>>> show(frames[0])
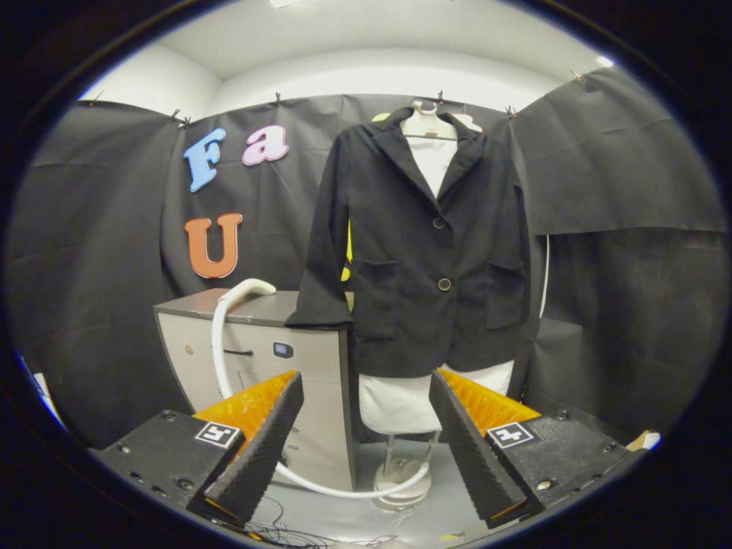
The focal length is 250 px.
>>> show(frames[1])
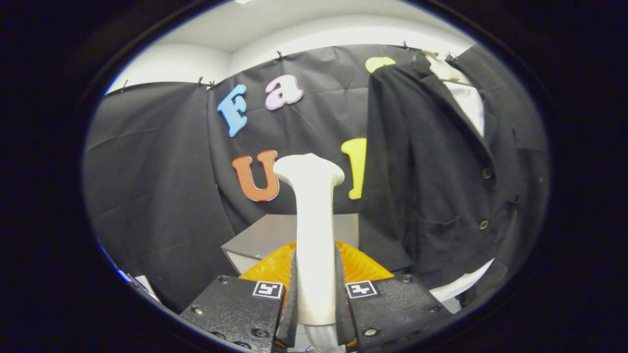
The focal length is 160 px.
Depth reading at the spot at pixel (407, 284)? 2.1 inches
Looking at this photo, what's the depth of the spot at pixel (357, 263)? 3.6 inches
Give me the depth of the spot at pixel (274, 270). 3.2 inches
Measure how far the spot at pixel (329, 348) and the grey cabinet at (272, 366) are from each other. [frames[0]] 6.0 inches
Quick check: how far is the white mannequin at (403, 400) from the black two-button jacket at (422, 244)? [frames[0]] 15.0 inches
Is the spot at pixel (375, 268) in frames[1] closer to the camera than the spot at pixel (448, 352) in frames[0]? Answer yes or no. Yes
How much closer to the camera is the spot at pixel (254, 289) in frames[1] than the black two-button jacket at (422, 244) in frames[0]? 16.1 inches
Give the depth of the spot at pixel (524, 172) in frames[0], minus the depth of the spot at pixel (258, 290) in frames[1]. 34.6 inches
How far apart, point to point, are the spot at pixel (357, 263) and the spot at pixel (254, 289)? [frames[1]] 2.6 inches
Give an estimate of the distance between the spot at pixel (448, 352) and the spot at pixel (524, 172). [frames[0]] 42.0 inches
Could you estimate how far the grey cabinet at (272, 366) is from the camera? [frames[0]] 19.9 inches
